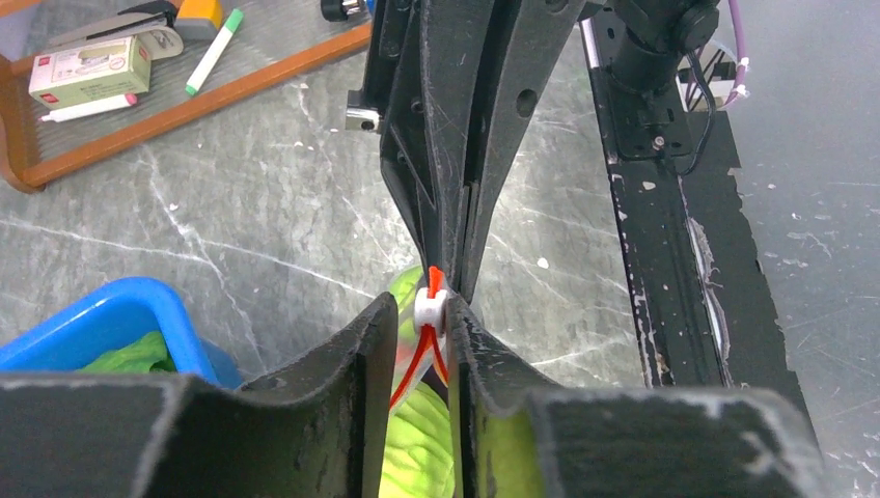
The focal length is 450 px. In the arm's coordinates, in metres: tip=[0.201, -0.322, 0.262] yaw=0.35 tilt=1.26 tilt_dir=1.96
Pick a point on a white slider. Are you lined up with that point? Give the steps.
White slider: at (431, 309)
Where the gripper would land, going straight down: (420, 304)
Offset right in the image ≈ 0.004 m
Offset up in the image ≈ -0.003 m
Image right, in the arm's axes = (cos(yaw), sin(yaw)) = (cos(0.35), sin(0.35)) = (0.939, 0.343)
Image up, in the arm's axes = (-sin(yaw), cos(yaw)) = (-0.343, 0.939)
Move = offset right × image right + offset up × image up = 0.004 × (0.939, 0.343) + (-0.003) × (-0.343, 0.939) = (0.005, -0.001) m
New position = tip + move = (0.201, -0.322) + (0.005, -0.001) = (0.206, -0.323) m
Distance to move = √(0.005² + (-0.001)²) = 0.005 m
Lined up (within 0.02 m)? 0.005 < 0.02, so yes
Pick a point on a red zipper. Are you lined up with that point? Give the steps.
Red zipper: at (434, 281)
Where the gripper would land, going straight down: (420, 304)
Offset right in the image ≈ 0.004 m
Offset up in the image ≈ 0.009 m
Image right, in the arm's axes = (cos(yaw), sin(yaw)) = (cos(0.35), sin(0.35)) = (0.939, 0.343)
Image up, in the arm's axes = (-sin(yaw), cos(yaw)) = (-0.343, 0.939)
Move = offset right × image right + offset up × image up = 0.004 × (0.939, 0.343) + 0.009 × (-0.343, 0.939) = (0.001, 0.010) m
New position = tip + move = (0.201, -0.322) + (0.001, 0.010) = (0.202, -0.312) m
Distance to move = √(0.001² + 0.010²) = 0.010 m
Lined up (within 0.02 m)? 0.010 < 0.02, so yes
